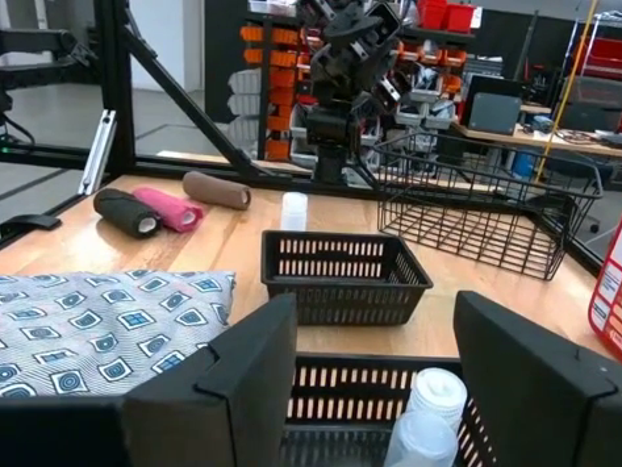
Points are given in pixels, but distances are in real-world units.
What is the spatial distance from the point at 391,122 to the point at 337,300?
2251mm

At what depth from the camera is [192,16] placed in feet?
14.458

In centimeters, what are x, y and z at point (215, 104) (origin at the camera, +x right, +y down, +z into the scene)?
(-80.6, -108.8, 367.5)

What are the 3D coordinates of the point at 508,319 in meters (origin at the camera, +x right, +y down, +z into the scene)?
(0.040, 0.017, 0.084)

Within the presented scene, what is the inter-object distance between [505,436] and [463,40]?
8.379 ft

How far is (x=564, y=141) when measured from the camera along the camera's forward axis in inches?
91.89

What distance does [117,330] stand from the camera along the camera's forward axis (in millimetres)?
306

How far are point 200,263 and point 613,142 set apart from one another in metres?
2.712

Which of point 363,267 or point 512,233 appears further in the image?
point 512,233

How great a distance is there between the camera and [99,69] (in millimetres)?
714

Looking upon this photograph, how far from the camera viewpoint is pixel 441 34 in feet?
7.347

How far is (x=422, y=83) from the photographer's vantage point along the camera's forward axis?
2.308 metres

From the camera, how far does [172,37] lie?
4447mm

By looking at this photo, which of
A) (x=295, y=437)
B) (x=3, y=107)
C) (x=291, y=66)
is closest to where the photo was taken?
(x=295, y=437)

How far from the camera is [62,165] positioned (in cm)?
79.0

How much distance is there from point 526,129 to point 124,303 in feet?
9.057

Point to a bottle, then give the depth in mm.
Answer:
[431, 400], 238 mm

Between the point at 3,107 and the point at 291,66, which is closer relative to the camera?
the point at 3,107
